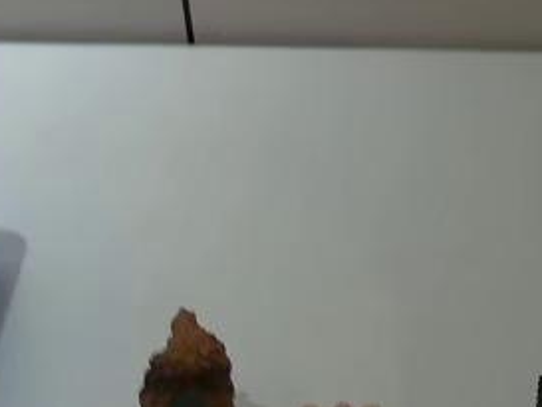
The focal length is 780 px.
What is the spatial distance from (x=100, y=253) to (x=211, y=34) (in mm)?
187

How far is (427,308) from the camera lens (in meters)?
0.367

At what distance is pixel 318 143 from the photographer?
0.446m

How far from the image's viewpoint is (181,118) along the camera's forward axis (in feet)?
1.533

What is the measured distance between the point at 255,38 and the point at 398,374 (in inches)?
10.36

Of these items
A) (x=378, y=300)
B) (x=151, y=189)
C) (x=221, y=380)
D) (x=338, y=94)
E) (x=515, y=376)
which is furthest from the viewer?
(x=338, y=94)

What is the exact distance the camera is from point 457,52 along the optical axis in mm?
493

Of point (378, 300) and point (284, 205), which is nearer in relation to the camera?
point (378, 300)

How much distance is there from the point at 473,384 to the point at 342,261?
3.54 inches

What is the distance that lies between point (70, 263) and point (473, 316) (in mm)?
199

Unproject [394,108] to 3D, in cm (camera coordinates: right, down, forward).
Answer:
(7.3, -5.6, 46.0)

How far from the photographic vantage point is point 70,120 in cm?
47.2

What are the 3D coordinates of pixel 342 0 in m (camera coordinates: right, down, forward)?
(0.046, -0.128, 0.494)

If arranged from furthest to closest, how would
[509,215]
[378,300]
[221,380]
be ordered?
[509,215] → [378,300] → [221,380]

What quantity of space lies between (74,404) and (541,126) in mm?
291

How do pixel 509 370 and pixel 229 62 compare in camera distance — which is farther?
pixel 229 62

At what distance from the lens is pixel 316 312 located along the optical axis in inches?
14.55

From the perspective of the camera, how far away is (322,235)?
401mm

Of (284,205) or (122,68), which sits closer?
(284,205)

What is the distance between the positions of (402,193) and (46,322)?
0.620 ft

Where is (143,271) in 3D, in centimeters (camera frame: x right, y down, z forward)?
(-6.2, 3.3, 39.3)

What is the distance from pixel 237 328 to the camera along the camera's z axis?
0.366 metres

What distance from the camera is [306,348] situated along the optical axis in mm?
356
